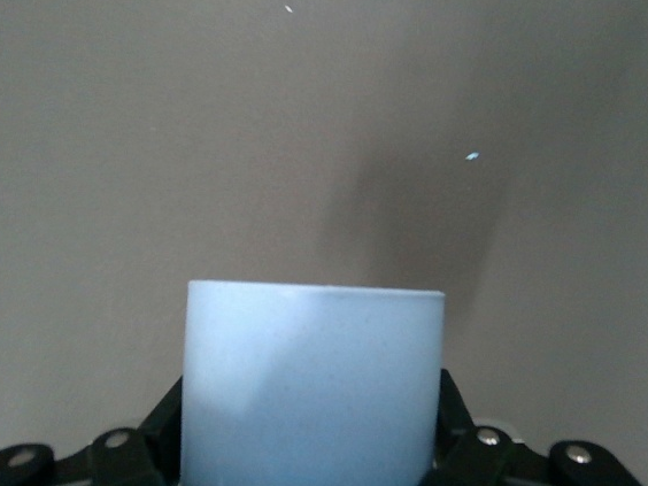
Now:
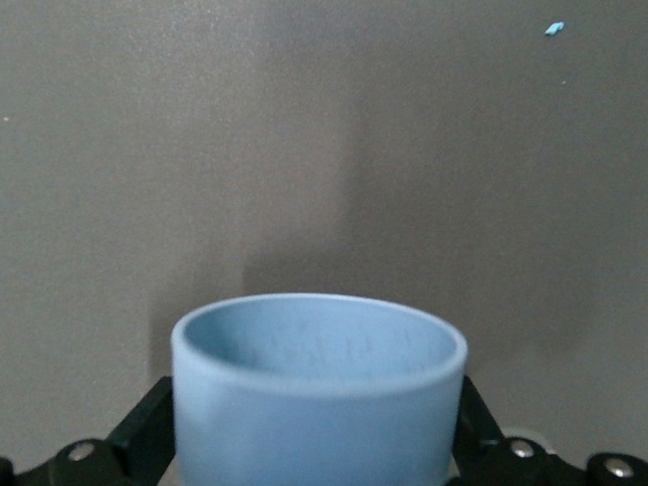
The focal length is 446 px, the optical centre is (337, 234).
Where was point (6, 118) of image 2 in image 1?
[146, 128]
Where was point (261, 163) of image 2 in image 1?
[282, 190]
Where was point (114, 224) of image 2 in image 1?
[192, 203]
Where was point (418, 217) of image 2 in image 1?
[362, 242]
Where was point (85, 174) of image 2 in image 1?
[183, 170]
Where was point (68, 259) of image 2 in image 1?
[162, 215]
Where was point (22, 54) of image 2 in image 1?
[163, 93]
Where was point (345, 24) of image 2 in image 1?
[350, 122]
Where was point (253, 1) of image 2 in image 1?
[301, 95]
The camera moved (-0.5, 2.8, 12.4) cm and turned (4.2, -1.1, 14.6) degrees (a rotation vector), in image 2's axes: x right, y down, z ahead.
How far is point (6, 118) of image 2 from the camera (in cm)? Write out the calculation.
Same point in image 1: (146, 128)
Lens distortion: small
With the camera's turn undone = (146, 128) rotated by (-4.2, 1.1, -14.6) degrees = (142, 212)
Parallax in x = 142 - 6 = 136 px
Pixels from centre = 142 - 337 = -195 px
Depth = (focal length * move right - pixels from centre * move ahead) / parallax = (446 * (-0.5) - (-195) * 12.4) / 136 = (-223 - (-2418)) / 136 = 2195 / 136 = 16.1 cm
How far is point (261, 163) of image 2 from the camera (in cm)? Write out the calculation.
Same point in image 1: (282, 190)
Lens distortion: small
With the camera's turn undone = (282, 190) rotated by (-4.2, 1.1, -14.6) degrees = (286, 237)
Parallax in y = 237 - 163 = 74 px
Pixels from centre = 237 - 234 = 3 px
Depth = (focal length * move down - pixels from centre * move ahead) / parallax = (446 * 2.8 - 3 * 12.4) / 74 = (1248.8 - 37.2) / 74 = 1211.6 / 74 = 16.4 cm
